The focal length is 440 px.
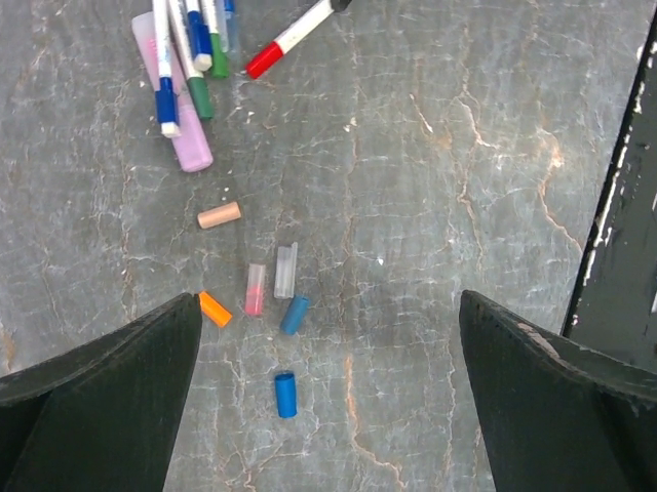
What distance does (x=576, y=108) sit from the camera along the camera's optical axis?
13.69 inches

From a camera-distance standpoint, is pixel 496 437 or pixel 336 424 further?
pixel 336 424

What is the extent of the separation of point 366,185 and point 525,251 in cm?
13.9

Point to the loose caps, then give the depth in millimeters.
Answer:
[285,394], 343 millimeters

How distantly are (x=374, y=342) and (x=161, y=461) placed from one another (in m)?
0.254

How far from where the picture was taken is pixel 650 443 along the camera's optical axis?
5.9 cm

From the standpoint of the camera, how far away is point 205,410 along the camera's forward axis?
35.4 cm

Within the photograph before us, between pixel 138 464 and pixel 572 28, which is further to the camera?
pixel 572 28

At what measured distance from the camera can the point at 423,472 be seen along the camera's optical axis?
36.5 cm

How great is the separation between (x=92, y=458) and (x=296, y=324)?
263mm

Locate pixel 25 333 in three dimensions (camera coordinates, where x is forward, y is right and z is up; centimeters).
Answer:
(34.5, -23.6, -6.8)

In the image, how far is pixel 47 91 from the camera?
0.333m

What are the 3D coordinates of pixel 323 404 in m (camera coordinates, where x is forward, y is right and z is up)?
(0.358, -0.004, -0.128)

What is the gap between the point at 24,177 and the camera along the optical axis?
1.104 feet

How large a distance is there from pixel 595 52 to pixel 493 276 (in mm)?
194

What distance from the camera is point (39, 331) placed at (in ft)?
1.132

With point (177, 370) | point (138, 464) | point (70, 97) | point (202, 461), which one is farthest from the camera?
point (202, 461)

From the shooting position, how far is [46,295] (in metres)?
0.343
